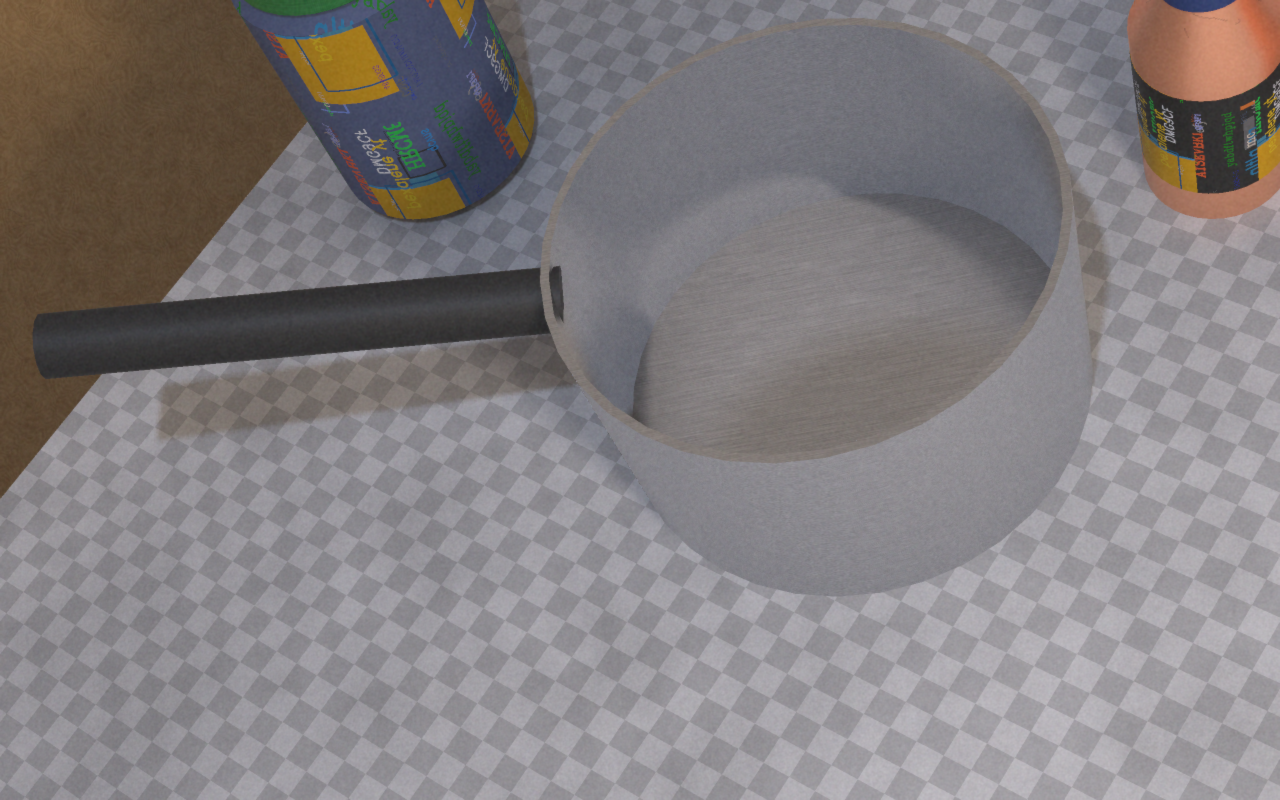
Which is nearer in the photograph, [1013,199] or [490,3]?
[1013,199]

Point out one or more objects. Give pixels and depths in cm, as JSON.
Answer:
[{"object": "pot", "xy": [764, 305], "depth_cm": 76.7}]

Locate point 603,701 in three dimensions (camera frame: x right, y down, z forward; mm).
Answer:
(-12, 100, 707)

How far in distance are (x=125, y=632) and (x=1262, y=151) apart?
43.5 cm

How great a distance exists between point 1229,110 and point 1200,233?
2.38 inches

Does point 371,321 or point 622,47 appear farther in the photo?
point 622,47

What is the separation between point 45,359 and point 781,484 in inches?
9.63

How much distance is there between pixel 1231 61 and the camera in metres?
0.674

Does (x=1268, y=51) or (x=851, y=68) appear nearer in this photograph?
(x=1268, y=51)

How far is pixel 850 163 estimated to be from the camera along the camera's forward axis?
767 mm

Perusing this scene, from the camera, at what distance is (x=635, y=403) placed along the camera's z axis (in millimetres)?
761

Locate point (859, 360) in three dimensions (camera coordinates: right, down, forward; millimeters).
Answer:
(77, -14, 744)

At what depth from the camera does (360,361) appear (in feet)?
2.656

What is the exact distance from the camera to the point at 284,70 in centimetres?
77.0

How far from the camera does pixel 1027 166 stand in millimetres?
703

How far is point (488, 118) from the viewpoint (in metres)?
0.805

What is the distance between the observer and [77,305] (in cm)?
118.5

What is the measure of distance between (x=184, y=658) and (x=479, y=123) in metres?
0.226
